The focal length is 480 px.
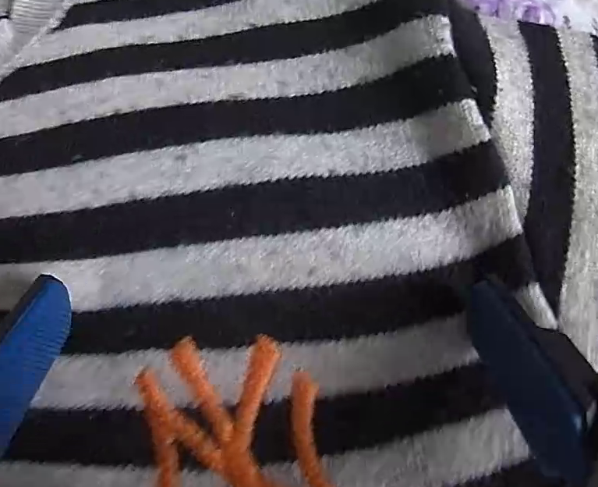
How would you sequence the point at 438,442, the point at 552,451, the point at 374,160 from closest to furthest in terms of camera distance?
the point at 552,451
the point at 438,442
the point at 374,160

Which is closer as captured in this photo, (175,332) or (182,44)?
(175,332)

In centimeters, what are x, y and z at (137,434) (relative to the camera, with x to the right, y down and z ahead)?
(-3.5, 4.5, 9.9)

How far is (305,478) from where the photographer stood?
97mm

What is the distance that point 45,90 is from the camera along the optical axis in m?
0.131

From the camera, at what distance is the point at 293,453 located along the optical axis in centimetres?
9.9

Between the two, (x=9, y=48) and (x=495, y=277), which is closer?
(x=495, y=277)

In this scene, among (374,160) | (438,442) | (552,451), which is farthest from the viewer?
(374,160)

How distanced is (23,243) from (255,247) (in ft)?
0.210

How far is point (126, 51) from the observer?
13.6cm

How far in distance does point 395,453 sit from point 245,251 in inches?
2.34

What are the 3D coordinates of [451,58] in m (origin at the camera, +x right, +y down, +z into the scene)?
(0.042, -0.048, 0.118)

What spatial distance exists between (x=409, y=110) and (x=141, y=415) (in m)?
0.101

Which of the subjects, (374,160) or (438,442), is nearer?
(438,442)

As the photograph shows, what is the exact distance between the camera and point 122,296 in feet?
0.364

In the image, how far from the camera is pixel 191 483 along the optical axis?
0.095 metres

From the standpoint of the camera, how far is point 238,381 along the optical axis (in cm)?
10.5

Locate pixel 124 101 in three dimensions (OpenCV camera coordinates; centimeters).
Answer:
(-5.1, -4.0, 12.9)

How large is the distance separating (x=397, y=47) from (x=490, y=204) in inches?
2.10

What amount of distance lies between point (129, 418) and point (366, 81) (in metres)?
0.108

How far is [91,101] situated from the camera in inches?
5.08

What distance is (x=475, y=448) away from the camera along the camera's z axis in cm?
9.7
